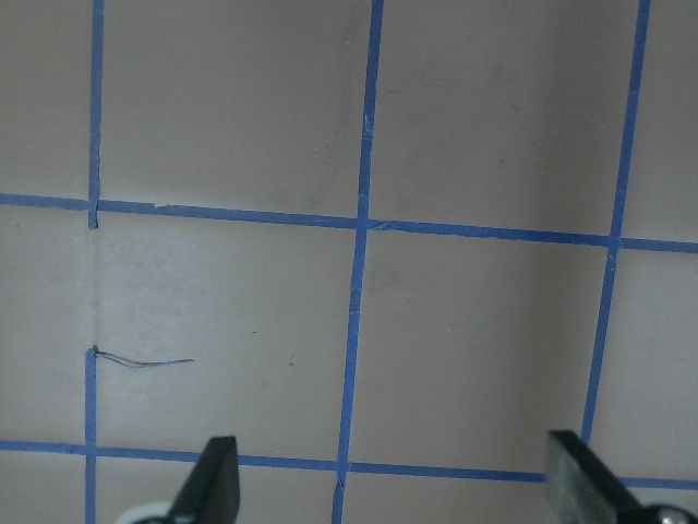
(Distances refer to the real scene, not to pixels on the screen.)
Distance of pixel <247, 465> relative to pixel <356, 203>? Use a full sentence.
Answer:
Going straight from pixel <356, 203> to pixel <247, 465> covers 27.7 cm.
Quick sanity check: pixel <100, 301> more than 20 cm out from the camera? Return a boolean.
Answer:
true
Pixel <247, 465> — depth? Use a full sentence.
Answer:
Pixel <247, 465> appears at a camera distance of 49.9 cm.
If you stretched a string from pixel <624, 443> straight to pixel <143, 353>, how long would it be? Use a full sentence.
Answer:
The distance separating pixel <624, 443> and pixel <143, 353> is roughly 47.9 cm.
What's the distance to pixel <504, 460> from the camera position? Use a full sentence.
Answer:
Pixel <504, 460> sits 50.2 cm from the camera.
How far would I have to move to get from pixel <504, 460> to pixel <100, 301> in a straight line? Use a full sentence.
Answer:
Taking depth into account, pixel <504, 460> and pixel <100, 301> are 41.9 cm apart.
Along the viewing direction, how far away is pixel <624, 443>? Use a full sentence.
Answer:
In this image, the depth of pixel <624, 443> is roughly 50.2 cm.
